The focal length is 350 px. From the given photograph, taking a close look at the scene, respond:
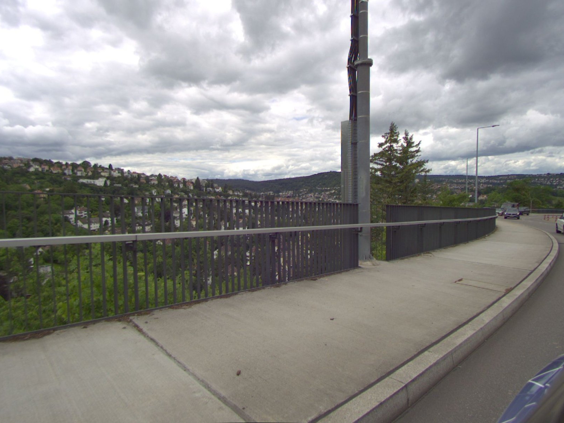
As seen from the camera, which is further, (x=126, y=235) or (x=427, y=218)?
(x=427, y=218)

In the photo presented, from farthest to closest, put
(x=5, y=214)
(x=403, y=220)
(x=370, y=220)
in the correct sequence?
1. (x=403, y=220)
2. (x=370, y=220)
3. (x=5, y=214)

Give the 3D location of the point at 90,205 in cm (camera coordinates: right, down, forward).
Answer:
(-196, -6, 346)

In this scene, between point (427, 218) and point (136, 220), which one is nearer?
point (136, 220)

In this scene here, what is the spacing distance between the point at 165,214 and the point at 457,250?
9.33 metres

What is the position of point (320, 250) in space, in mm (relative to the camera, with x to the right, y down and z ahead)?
(691, 672, 6350)

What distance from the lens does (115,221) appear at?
12.0 feet

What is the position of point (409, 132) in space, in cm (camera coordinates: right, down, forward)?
(1390, -831, 3931)

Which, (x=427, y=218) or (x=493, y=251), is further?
(x=493, y=251)

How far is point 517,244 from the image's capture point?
13326mm

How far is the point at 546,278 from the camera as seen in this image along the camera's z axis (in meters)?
7.95

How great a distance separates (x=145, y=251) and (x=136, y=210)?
509 mm

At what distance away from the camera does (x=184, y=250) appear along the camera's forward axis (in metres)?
4.26

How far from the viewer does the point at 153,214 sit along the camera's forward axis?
397 cm

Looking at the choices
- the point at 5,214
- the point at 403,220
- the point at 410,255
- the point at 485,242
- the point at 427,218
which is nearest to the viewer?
the point at 5,214

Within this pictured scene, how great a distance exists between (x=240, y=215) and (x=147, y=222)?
1430 millimetres

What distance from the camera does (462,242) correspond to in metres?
12.9

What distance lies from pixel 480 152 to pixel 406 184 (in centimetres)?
1504

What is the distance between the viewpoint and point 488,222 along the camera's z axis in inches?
675

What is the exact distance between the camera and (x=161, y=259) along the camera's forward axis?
11.4 metres

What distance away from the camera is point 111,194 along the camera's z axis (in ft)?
11.9

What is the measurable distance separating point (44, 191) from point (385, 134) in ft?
108

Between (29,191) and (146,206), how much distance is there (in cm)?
113
